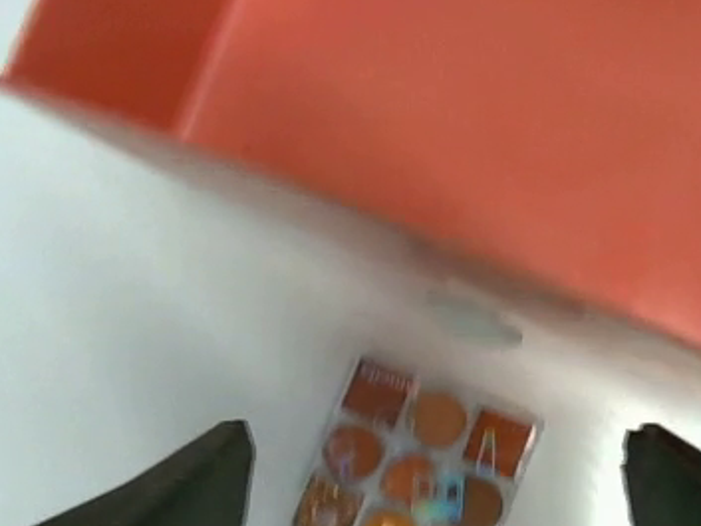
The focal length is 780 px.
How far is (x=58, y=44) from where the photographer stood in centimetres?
16.2

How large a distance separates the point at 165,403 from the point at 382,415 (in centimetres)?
7.3

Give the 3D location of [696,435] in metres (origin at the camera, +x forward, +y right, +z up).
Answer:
(0.234, 0.110, -0.055)

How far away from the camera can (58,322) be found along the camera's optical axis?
0.280 meters

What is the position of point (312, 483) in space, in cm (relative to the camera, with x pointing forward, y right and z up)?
(25.1, -1.2, -7.1)

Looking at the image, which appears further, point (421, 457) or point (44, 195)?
point (44, 195)

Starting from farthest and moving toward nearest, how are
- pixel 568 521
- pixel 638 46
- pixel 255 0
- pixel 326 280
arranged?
1. pixel 326 280
2. pixel 568 521
3. pixel 255 0
4. pixel 638 46

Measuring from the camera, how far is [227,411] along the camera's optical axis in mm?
263

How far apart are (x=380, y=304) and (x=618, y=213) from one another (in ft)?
0.331

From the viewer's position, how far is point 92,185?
0.288 m

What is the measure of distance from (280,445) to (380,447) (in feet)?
0.109

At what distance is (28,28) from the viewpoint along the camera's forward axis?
0.509 feet

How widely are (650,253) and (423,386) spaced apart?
0.321 feet

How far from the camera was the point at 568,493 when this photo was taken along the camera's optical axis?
237mm

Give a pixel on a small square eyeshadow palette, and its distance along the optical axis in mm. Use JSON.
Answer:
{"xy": [414, 485], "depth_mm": 244}

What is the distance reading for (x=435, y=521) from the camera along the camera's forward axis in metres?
0.241

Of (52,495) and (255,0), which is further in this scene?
(52,495)

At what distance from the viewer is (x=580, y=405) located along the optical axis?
24.2 cm
